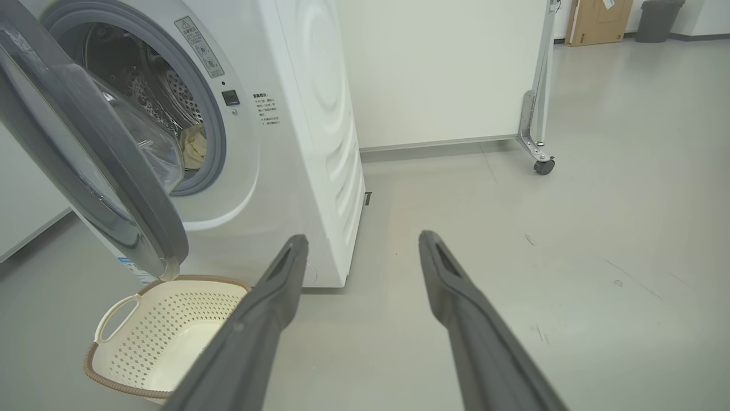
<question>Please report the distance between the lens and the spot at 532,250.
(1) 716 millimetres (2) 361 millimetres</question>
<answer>1</answer>
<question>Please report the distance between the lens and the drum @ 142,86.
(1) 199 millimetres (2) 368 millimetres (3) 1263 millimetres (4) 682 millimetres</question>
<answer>4</answer>
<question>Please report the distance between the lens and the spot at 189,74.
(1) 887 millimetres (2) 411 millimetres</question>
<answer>2</answer>
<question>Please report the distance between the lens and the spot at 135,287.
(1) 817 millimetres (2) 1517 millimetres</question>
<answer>1</answer>
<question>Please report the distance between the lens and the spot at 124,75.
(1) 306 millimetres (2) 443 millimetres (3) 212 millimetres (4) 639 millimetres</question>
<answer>4</answer>
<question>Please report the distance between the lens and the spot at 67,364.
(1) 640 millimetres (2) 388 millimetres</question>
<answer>1</answer>
